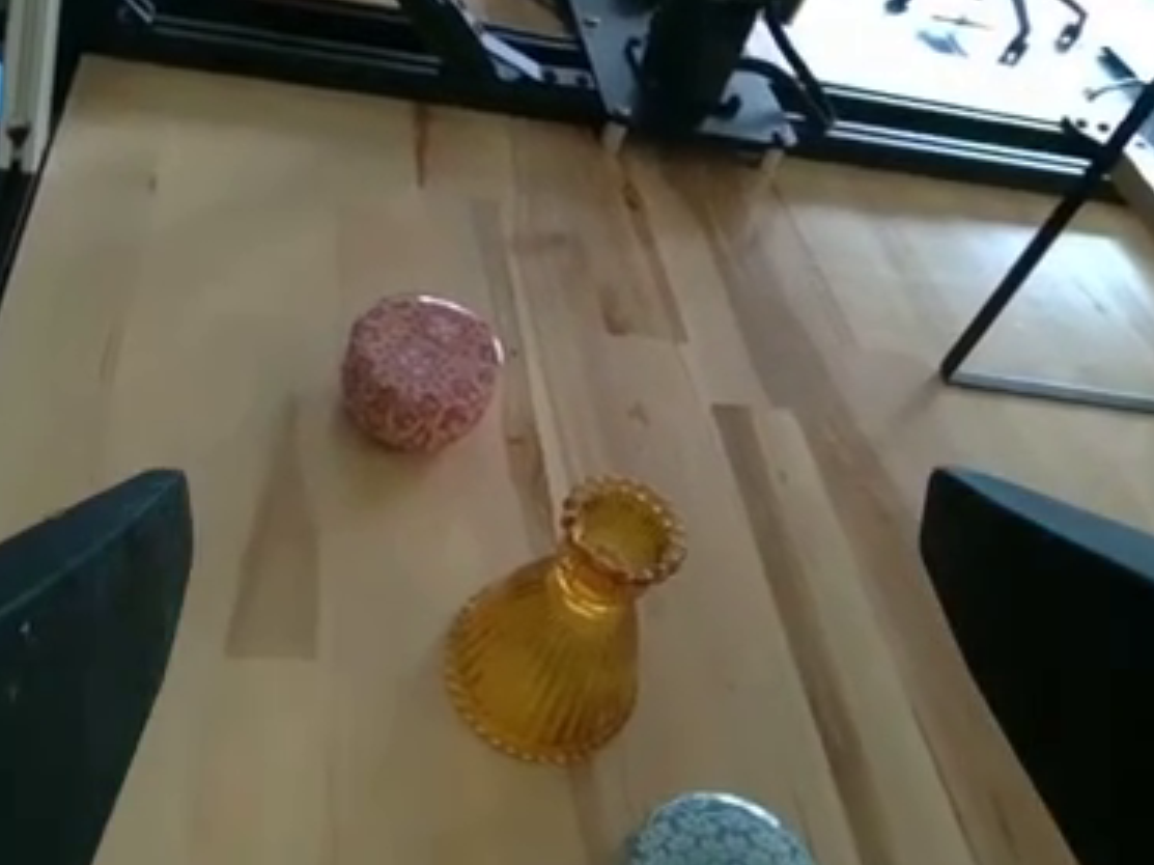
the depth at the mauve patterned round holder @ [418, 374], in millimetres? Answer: 396
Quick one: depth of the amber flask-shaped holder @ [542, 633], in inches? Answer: 12.9
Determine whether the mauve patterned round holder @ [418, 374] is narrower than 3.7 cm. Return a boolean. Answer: False
